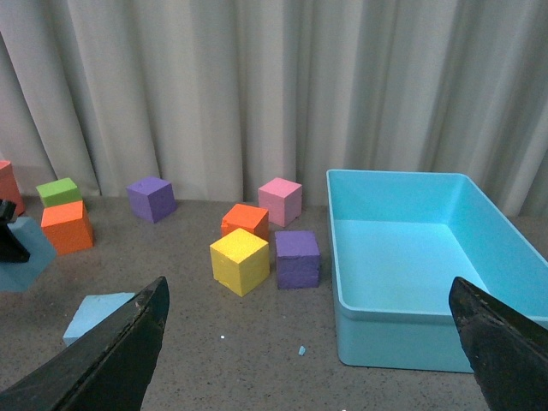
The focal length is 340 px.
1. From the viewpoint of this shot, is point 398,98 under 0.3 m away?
No.
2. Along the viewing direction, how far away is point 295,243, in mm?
483 mm.
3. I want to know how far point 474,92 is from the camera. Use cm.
62.7 cm.
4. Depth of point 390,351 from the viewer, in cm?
35.6 cm.
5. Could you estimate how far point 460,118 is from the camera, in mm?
659 mm.
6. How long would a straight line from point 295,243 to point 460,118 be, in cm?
43.8 cm.
